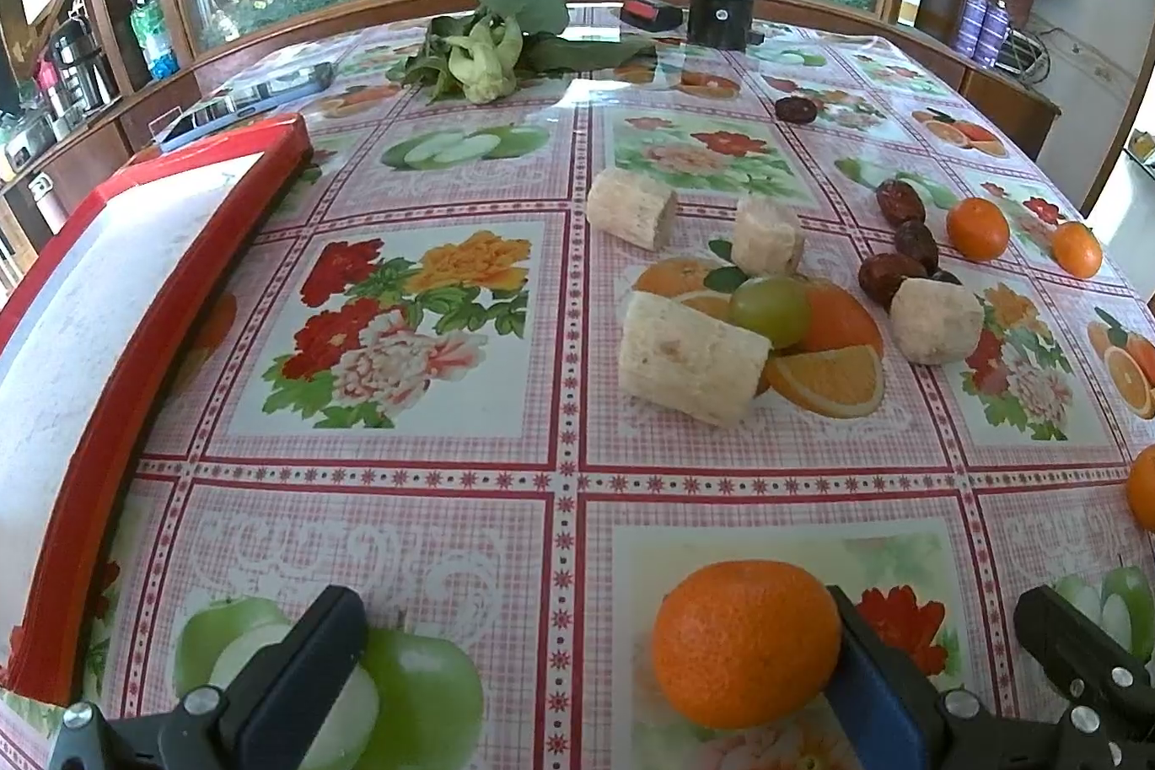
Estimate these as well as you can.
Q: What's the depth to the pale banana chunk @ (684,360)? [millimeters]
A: Approx. 120 mm.
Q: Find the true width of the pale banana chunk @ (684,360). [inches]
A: Approx. 1.4 in.
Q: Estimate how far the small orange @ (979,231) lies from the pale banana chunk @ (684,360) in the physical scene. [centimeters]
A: Approx. 18.5 cm.
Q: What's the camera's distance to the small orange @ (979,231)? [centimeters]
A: Approx. 17.2 cm.
